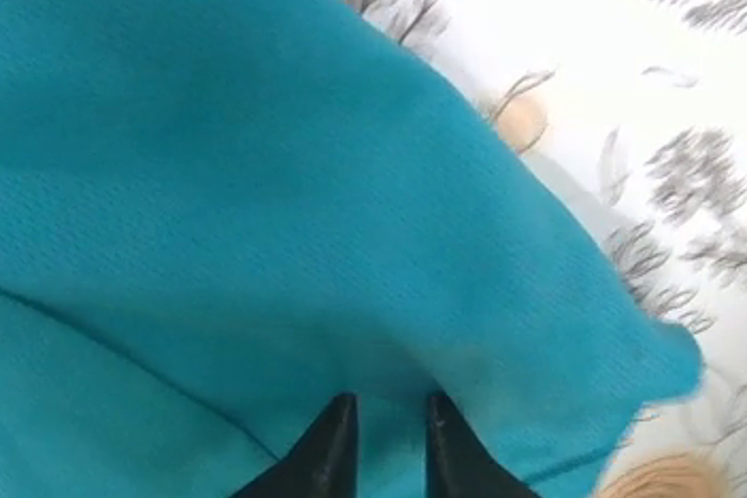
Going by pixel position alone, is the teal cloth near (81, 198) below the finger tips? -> No.
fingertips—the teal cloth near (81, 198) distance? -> I estimate 0.062 m.
